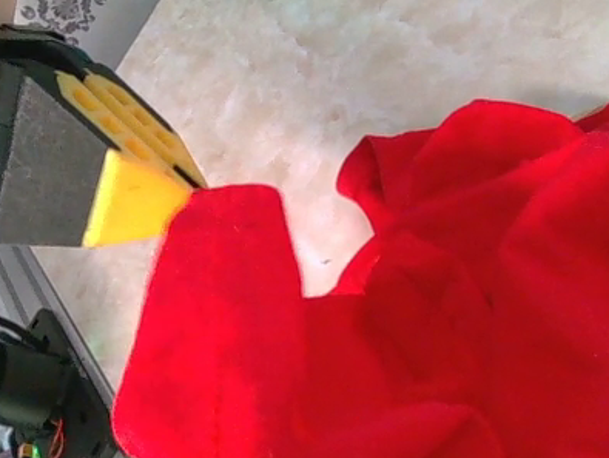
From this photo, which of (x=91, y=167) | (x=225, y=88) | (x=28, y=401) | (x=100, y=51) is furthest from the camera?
(x=100, y=51)

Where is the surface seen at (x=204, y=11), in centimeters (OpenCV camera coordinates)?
(-10.0, -21.5, 60.8)

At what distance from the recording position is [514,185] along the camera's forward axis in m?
0.24

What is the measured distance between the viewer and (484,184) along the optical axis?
24.7 centimetres

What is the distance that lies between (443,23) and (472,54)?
39 mm

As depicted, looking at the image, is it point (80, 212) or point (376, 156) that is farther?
point (376, 156)

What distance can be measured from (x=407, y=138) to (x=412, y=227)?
0.08 metres

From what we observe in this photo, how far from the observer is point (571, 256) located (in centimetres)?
22.0

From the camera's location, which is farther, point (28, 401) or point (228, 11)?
point (228, 11)

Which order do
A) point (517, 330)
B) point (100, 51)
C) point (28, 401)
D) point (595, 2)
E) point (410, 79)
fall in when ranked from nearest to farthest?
point (517, 330) < point (595, 2) < point (410, 79) < point (28, 401) < point (100, 51)

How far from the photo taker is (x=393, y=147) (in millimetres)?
329

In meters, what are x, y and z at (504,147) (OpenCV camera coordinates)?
(0.084, -0.034, 0.262)

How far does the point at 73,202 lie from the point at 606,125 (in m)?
0.22

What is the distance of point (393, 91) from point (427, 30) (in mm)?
46

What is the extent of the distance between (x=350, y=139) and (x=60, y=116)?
0.801ft

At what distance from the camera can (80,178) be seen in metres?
0.19

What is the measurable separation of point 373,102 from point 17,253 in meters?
0.46

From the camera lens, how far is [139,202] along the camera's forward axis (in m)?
0.20

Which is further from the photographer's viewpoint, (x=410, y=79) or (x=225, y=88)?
(x=225, y=88)

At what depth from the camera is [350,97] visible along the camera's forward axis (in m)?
0.42

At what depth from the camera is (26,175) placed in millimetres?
192

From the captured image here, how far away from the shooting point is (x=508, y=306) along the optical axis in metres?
0.22

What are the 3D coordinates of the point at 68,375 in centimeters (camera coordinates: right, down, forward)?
(-19.1, 11.8, 47.5)
